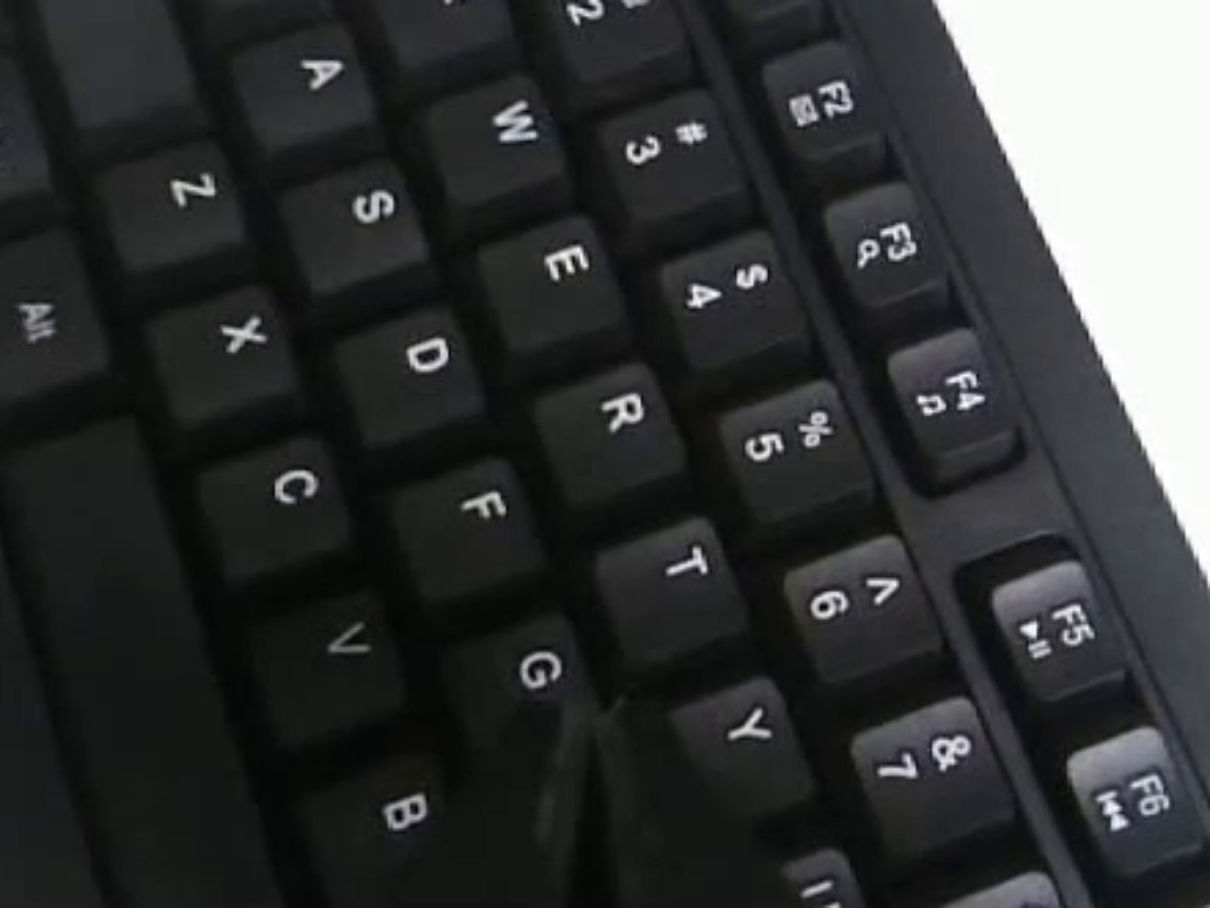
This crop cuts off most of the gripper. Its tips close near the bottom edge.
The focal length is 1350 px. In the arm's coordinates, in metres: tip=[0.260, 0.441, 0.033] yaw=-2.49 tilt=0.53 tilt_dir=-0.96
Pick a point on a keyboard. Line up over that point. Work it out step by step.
Keyboard: pixel (383, 359)
Where the gripper would land: (577, 852)
Gap right in the image ≈ -0.023 m
Gap up in the image ≈ 0.054 m
Image right, in the arm's axes = (cos(yaw), sin(yaw)) = (cos(-2.49), sin(-2.49)) = (-0.795, -0.606)
Image up, in the arm's axes = (-sin(yaw), cos(yaw)) = (0.606, -0.795)
Move = gap right × image right + gap up × image up = -0.023 × (-0.795, -0.606) + 0.054 × (0.606, -0.795) = (0.051, -0.029) m
New position = tip + move = (0.260, 0.441) + (0.051, -0.029) = (0.311, 0.412) m
Distance to move = √(0.051² + (-0.029)²) = 0.059 m
Lined up before moving (within 0.02 m)? 0.059 ≥ 0.02, so no
